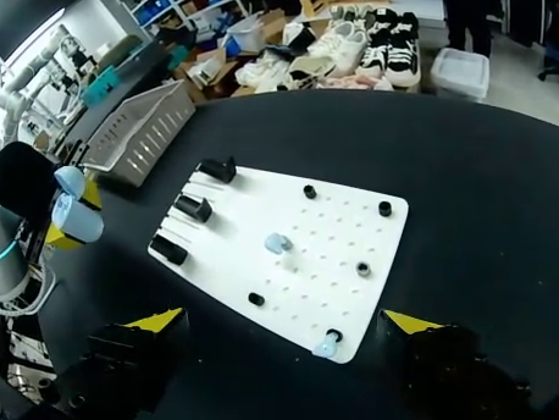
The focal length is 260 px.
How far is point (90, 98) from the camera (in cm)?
149.9
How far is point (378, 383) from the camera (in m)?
0.165
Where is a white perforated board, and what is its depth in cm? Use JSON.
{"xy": [311, 287], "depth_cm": 22.2}
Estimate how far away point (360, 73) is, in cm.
69.8
